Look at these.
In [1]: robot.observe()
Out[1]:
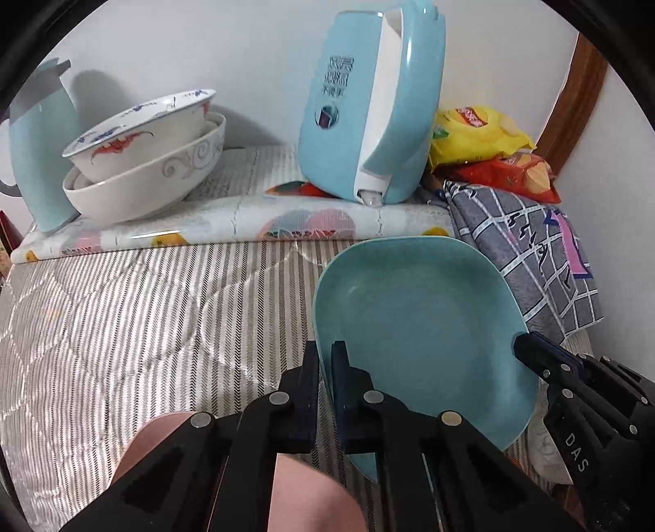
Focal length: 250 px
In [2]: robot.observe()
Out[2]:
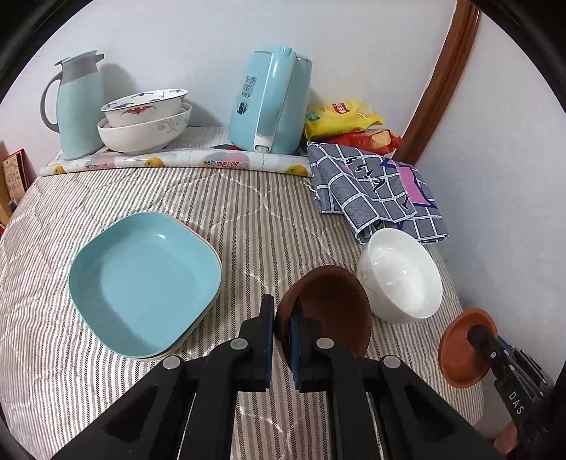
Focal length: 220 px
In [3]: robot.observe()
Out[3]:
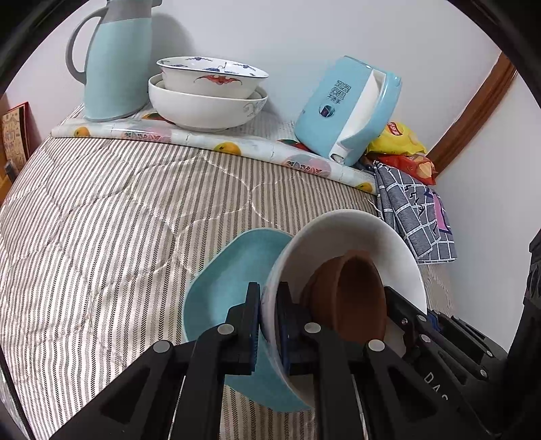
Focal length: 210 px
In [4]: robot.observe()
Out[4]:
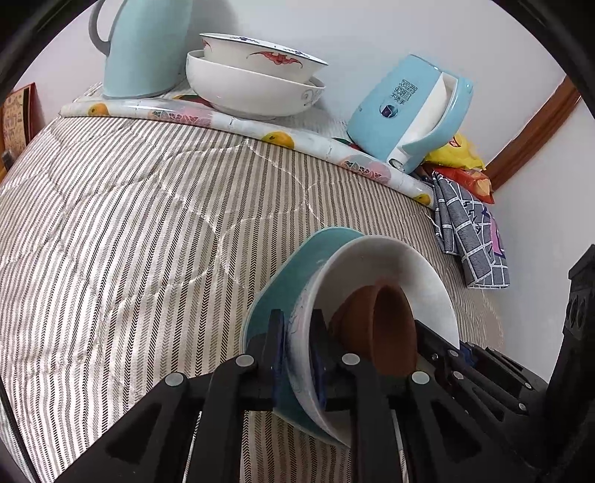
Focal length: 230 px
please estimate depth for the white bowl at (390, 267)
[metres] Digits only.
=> 0.142
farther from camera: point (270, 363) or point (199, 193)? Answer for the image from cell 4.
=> point (199, 193)
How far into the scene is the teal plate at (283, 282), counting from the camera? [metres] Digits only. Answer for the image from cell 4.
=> 0.128
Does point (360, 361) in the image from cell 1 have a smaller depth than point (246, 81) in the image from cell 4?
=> Yes
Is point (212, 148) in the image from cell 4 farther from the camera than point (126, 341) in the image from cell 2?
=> Yes
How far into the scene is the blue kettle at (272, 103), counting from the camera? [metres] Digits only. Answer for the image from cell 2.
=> 0.256
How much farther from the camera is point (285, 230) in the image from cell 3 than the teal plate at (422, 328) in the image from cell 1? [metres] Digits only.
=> 0.099
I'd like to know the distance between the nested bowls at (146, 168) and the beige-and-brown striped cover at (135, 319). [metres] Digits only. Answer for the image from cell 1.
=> 0.120
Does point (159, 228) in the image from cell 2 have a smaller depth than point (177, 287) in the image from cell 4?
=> No
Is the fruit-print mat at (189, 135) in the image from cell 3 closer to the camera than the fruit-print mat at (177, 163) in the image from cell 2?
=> Yes
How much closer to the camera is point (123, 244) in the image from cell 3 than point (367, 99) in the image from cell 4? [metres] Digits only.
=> 0.122
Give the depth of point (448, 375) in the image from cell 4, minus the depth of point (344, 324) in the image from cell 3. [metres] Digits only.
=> -0.035
